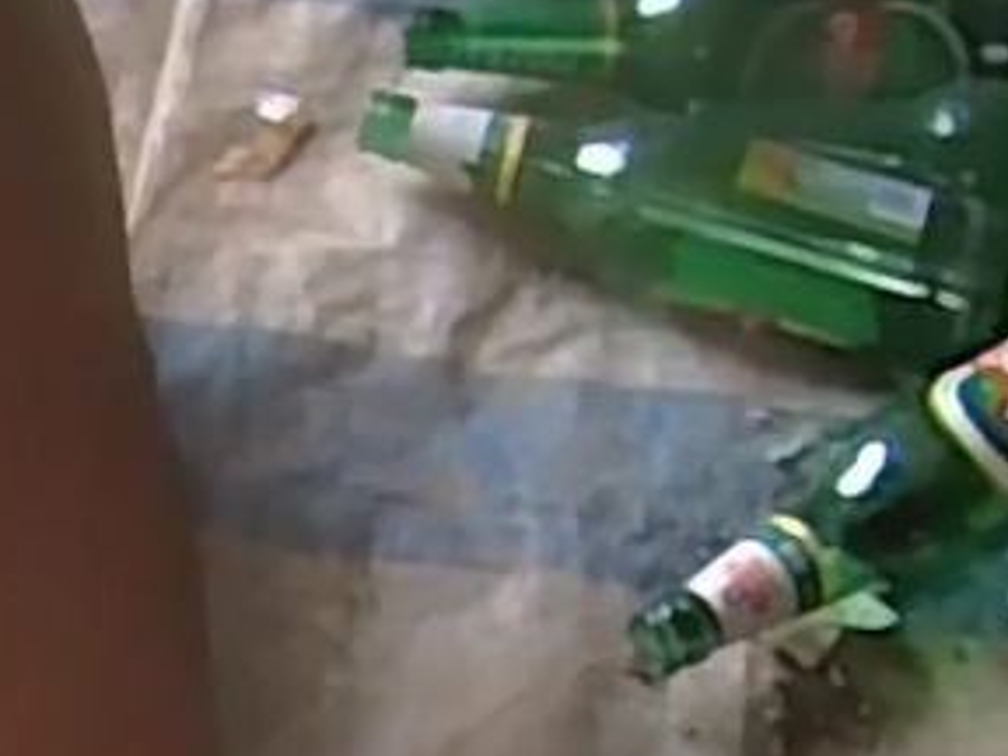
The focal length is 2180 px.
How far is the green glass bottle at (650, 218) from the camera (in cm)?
86.8
